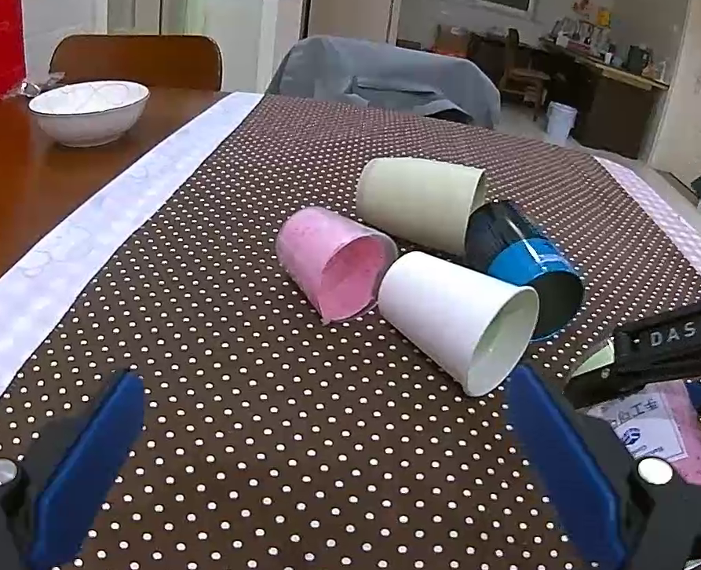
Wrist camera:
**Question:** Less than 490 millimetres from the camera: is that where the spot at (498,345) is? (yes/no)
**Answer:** Yes.

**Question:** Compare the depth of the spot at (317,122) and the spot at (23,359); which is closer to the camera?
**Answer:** spot at (23,359)

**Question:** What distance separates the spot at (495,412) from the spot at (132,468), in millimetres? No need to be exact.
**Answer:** 209

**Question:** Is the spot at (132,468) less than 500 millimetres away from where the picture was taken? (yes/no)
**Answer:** Yes.

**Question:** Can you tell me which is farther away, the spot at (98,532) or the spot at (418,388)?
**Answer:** spot at (418,388)

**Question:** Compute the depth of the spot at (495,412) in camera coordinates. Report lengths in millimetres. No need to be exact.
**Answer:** 284

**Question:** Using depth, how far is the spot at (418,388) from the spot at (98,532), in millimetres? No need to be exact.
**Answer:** 197

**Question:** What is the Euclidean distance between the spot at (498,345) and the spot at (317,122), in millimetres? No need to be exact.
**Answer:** 502

